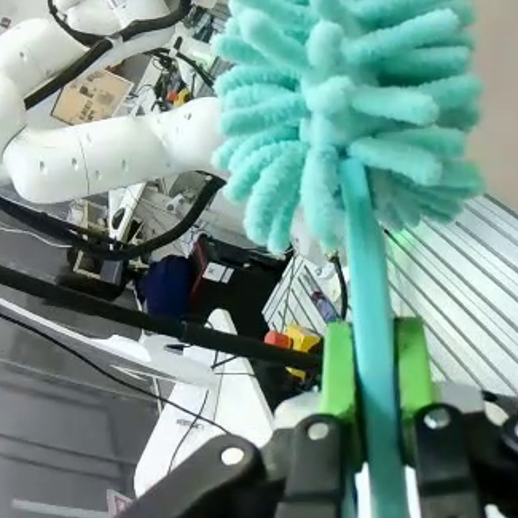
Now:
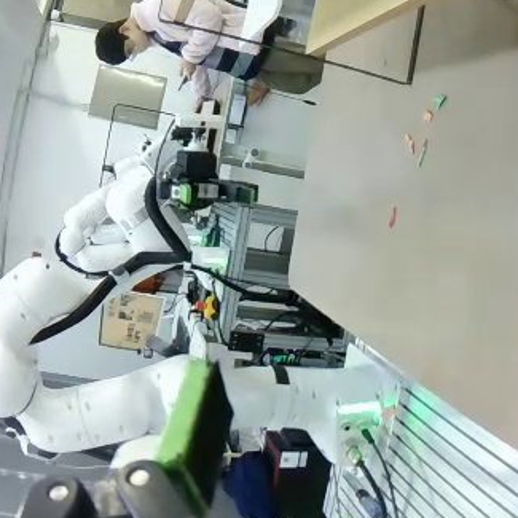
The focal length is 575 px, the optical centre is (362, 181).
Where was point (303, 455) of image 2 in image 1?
[229, 271]
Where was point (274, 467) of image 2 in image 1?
[197, 276]
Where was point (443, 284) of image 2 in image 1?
[511, 82]
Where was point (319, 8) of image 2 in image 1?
out of view
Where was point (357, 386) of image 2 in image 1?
hidden
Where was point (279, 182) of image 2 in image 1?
hidden
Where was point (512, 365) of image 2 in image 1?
out of view
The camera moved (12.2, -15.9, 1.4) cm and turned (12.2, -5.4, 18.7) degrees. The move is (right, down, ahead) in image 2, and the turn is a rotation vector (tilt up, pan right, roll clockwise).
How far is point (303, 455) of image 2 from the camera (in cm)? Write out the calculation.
Match in image 1: (229, 271)
Lens distortion: too large to triangulate
Depth ≈ 217.4 cm
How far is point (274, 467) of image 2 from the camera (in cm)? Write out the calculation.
Match in image 1: (197, 276)
Lens distortion: too large to triangulate
Depth ≈ 215.2 cm
